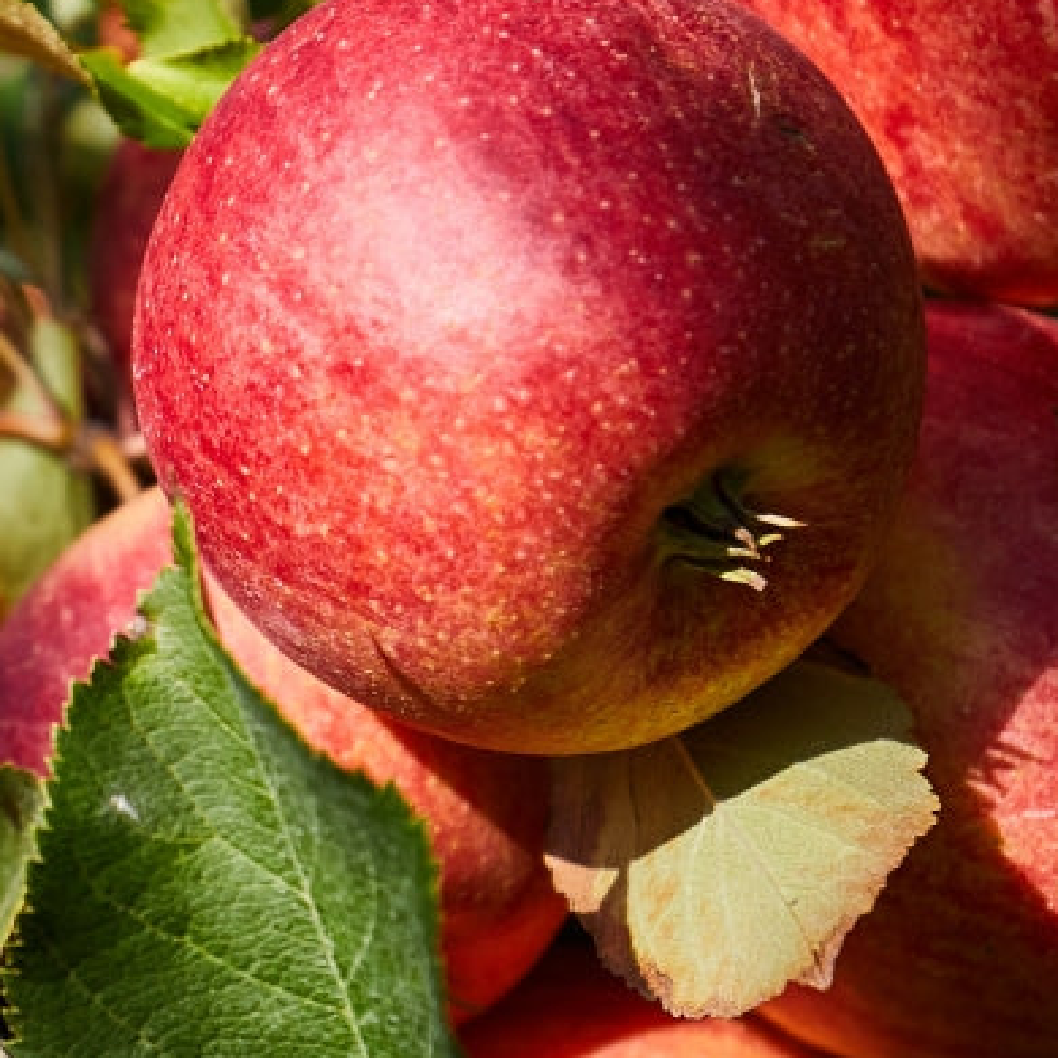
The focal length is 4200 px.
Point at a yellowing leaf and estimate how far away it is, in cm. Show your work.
Position in the image: (744, 839)
Edges: (590, 934), (910, 733)
Size in pixels = sqrt((910 - 590)^2 + (934 - 733)^2) = 378 px
Actual size ≈ 3.5 cm
Depth = focal length * actual size / size in pixels = 4200 * 3.5 / 378 = 38.9 cm
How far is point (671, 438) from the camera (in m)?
0.366
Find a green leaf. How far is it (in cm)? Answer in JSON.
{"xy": [250, 1021], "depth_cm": 36.6}
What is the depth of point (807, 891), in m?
0.380
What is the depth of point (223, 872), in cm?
36.2
